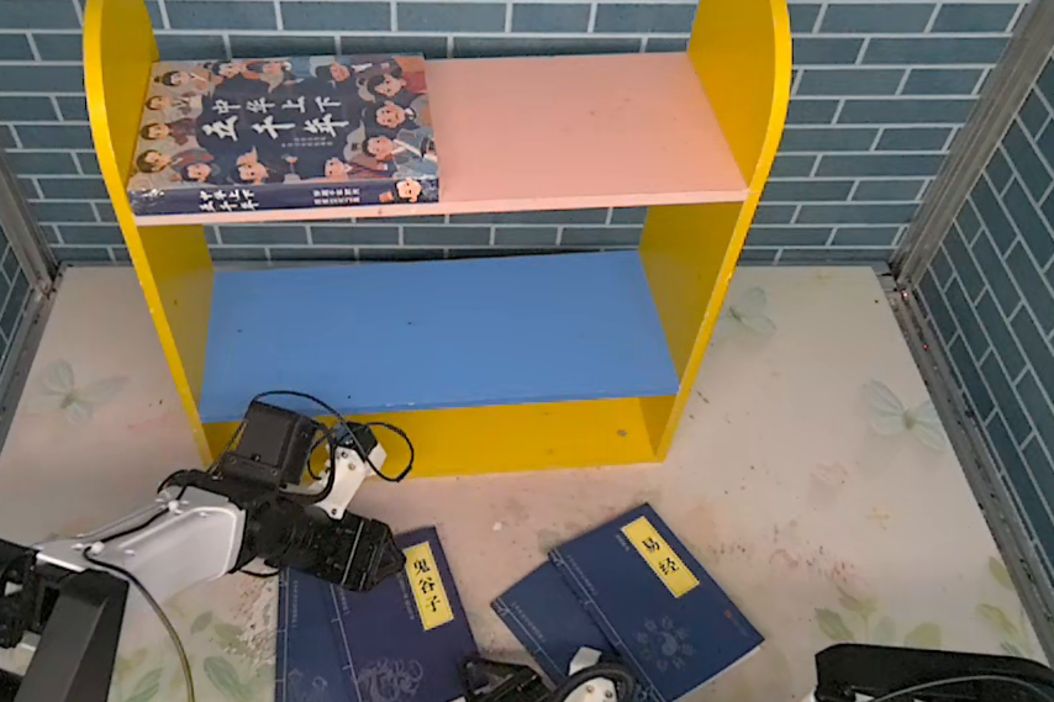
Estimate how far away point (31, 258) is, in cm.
124.9
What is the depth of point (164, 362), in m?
0.85
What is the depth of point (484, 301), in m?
1.03
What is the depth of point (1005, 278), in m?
1.07
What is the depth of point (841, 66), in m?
1.04
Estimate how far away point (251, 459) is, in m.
0.77
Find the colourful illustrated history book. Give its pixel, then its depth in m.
(278, 130), 0.736 m
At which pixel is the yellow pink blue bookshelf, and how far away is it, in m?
(544, 310), 1.028 m
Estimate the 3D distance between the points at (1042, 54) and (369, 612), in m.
0.95
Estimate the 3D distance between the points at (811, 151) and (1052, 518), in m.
0.50
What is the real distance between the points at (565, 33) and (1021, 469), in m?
0.72
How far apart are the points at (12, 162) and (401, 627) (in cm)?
75.4
